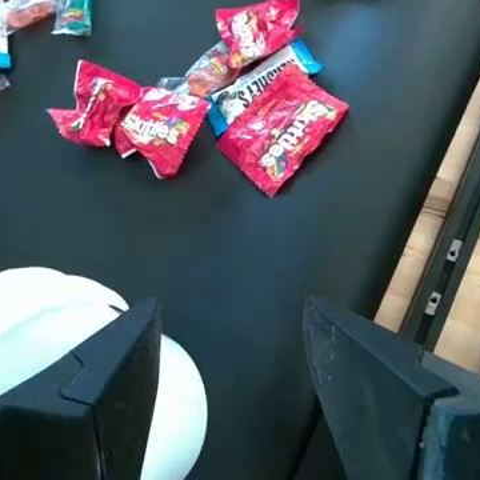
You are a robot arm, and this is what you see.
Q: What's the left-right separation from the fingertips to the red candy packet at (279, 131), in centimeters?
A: right by 4.8 cm
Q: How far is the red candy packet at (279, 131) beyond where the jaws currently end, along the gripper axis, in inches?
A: 8.9 in
